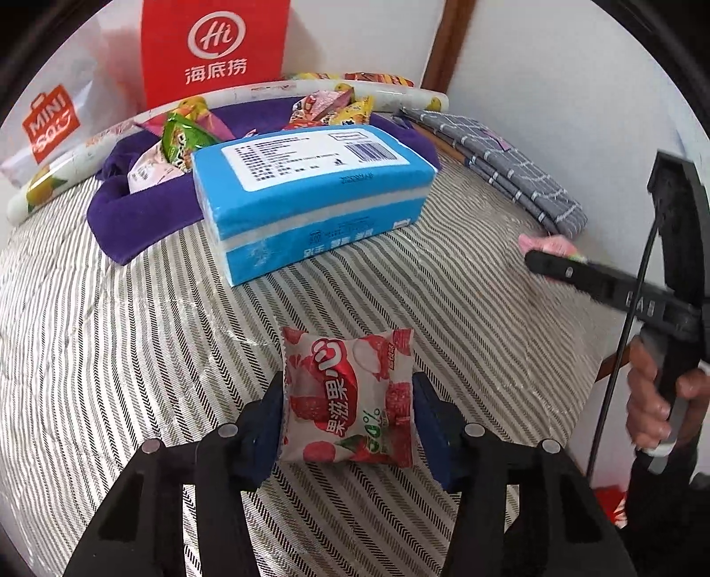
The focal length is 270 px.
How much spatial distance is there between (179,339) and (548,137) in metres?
0.76

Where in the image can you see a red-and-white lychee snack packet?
[350, 390]

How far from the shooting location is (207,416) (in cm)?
11.2

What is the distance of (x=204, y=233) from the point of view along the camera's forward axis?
0.18 meters

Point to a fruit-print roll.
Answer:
(67,173)

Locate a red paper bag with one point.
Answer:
(212, 49)

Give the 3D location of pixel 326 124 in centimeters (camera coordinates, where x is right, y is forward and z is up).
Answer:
(-2.7, 26.3, 21.4)

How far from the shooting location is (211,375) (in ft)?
0.41

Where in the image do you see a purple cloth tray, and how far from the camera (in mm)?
[133,208], 141 mm

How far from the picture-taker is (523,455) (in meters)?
0.06

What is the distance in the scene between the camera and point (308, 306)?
0.16 m

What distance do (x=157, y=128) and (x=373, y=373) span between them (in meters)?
0.31

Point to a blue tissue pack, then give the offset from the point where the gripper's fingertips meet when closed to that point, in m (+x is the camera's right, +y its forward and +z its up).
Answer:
(311,195), offset (-0.021, 0.007, 0.095)

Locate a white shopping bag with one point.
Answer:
(48, 128)

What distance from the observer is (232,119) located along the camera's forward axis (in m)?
0.28

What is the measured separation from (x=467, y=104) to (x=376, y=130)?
0.61 m

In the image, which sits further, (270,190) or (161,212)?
(161,212)

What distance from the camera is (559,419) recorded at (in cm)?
14.1

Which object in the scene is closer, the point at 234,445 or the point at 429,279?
the point at 234,445

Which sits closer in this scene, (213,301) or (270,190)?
(270,190)

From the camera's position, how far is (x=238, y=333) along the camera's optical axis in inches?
5.49

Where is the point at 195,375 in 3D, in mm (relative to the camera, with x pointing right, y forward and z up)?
(-80, 122, -35)

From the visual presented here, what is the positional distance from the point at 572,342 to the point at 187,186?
0.35 m
